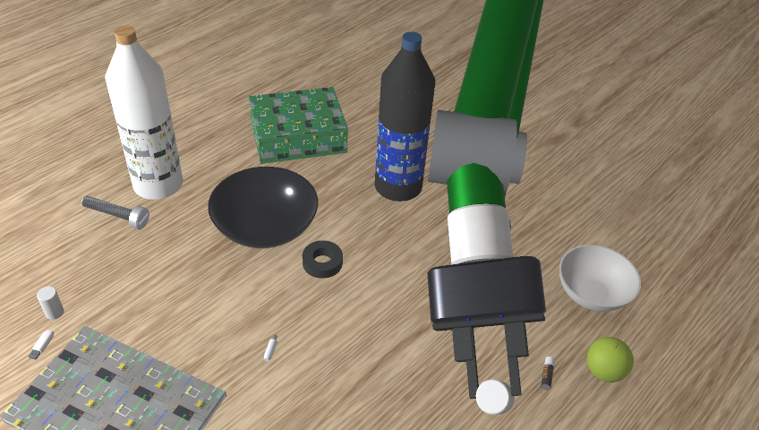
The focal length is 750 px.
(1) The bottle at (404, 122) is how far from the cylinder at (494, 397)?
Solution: Approximately 0.59 meters.
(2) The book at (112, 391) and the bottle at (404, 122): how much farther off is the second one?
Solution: The bottle at (404, 122) is 0.18 meters farther back.
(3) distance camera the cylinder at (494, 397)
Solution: About 0.73 meters.
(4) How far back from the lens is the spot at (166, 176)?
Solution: Roughly 1.28 meters from the viewpoint.
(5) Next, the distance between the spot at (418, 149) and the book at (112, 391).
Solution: It comes to 0.61 meters.
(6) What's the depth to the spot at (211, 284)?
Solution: Approximately 1.18 meters.
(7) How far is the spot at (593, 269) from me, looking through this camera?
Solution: Approximately 1.23 meters.
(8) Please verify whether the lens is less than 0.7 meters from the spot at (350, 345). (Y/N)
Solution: N
